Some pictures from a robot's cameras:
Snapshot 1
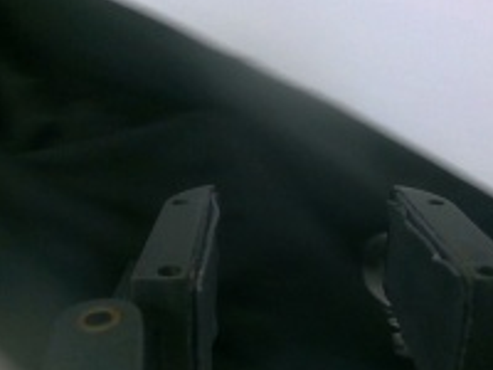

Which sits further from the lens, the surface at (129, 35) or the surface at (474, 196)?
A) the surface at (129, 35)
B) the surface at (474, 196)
A
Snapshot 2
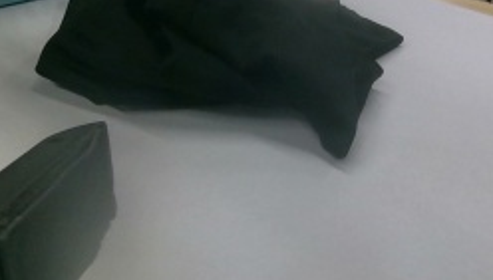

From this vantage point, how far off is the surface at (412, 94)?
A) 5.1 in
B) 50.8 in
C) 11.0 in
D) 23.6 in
C
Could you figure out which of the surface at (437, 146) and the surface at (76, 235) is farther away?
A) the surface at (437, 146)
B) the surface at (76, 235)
A
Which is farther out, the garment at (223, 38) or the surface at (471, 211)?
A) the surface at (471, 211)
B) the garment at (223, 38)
B
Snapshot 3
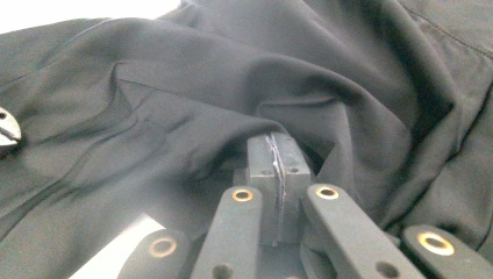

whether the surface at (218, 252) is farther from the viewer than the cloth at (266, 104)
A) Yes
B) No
B
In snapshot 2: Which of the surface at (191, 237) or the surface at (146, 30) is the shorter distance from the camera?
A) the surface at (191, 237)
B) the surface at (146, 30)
A
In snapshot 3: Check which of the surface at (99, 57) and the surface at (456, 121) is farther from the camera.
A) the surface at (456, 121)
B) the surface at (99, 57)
B
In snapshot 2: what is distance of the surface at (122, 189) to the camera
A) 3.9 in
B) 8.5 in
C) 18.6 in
B
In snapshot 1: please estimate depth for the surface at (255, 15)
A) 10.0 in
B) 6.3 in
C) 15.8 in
A
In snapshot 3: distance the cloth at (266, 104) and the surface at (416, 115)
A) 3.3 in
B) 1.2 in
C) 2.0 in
A
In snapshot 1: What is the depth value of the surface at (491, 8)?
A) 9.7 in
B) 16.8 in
A
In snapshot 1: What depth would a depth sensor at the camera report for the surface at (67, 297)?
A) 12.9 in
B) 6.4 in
B
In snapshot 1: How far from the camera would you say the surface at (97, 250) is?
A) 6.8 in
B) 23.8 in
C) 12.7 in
A
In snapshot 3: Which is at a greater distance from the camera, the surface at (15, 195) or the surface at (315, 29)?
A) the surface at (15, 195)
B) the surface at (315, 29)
B
